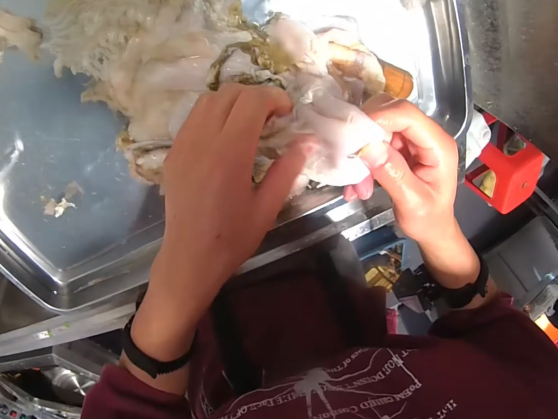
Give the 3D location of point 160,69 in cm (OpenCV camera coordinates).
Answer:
(-9.1, -10.6, 20.5)

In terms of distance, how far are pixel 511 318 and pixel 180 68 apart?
38.7 cm

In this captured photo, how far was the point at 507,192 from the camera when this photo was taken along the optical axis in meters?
1.157

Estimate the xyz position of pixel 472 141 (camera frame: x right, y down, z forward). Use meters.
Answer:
(0.729, -0.236, 0.964)

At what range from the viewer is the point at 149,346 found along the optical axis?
0.214 m

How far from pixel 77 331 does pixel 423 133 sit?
1.908 feet

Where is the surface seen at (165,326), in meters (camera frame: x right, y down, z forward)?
(-0.080, 0.085, 0.199)

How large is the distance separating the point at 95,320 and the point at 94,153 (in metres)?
0.315

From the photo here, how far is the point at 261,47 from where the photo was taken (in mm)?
203

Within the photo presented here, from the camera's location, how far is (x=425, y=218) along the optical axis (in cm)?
19.1

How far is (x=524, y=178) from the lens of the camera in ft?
3.688

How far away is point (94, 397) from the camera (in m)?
0.207

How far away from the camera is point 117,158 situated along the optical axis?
25.9 centimetres

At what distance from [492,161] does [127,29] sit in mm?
1493

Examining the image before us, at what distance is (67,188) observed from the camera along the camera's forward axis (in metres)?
0.261

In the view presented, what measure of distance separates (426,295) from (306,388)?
0.165 m

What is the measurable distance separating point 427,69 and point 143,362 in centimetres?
39.3

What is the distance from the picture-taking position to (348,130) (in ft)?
0.540
